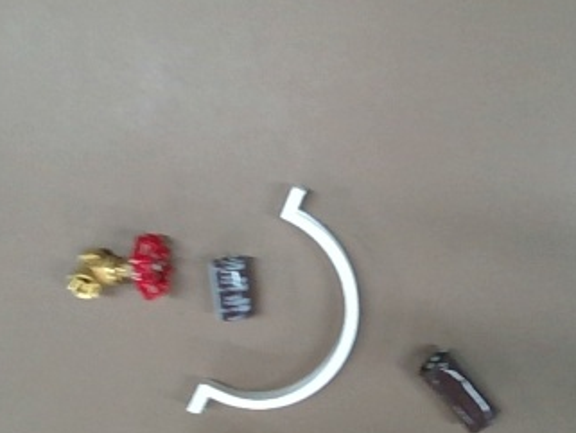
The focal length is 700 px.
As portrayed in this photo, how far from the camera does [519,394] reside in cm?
54.8

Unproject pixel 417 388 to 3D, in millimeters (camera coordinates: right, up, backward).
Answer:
(103, -137, -555)

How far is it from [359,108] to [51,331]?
0.313m

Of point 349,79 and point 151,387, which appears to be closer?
point 349,79

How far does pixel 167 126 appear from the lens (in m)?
0.553

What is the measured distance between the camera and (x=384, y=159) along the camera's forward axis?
1.773 feet

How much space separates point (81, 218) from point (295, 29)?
22.9cm

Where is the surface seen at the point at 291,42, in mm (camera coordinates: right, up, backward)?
(3, 134, -538)

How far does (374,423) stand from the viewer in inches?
22.09

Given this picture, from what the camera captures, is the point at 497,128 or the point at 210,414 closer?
the point at 497,128

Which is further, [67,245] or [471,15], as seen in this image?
[67,245]

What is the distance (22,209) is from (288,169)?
223 millimetres

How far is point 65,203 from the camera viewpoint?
1.858 feet

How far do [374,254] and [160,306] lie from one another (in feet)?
0.585

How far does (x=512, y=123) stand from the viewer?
1.736 feet

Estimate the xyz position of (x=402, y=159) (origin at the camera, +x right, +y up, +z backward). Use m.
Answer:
(0.088, 0.044, -0.539)

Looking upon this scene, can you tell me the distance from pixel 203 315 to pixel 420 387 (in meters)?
0.183

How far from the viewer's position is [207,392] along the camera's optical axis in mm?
549

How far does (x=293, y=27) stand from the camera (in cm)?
53.7

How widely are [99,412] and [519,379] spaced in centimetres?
34.4

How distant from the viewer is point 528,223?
1.756 feet
